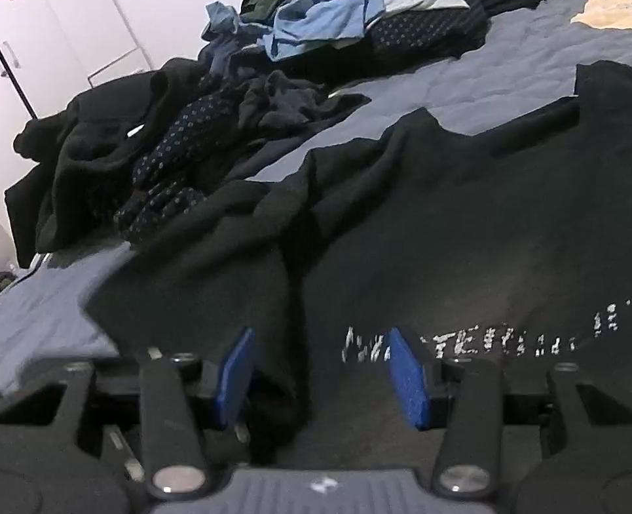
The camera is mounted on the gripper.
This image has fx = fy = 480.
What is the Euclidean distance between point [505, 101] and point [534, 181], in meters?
0.189 m
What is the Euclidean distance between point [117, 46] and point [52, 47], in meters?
0.402 m
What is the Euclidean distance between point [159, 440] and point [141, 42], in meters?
2.673 m
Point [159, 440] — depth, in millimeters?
67 mm
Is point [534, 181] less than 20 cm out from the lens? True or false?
False
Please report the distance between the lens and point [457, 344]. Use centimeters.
25.8 cm
